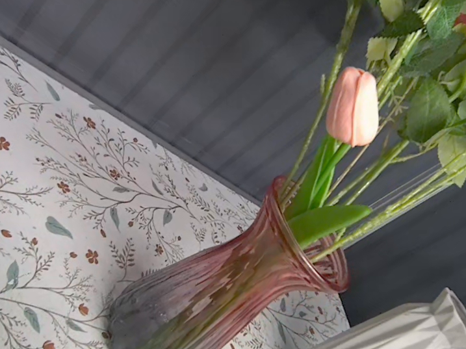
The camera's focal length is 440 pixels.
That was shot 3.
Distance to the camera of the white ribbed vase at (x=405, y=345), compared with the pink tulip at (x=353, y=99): farther.
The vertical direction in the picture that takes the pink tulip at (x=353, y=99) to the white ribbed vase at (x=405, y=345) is down.
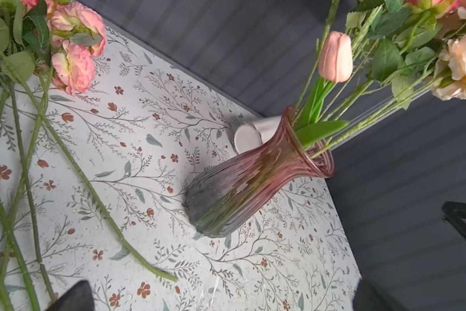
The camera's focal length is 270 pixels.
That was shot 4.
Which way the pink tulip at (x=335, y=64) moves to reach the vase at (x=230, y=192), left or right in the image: left.
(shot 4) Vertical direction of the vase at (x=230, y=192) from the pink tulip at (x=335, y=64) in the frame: down
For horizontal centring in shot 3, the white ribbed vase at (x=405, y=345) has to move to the left.
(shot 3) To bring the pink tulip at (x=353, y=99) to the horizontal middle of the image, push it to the left.
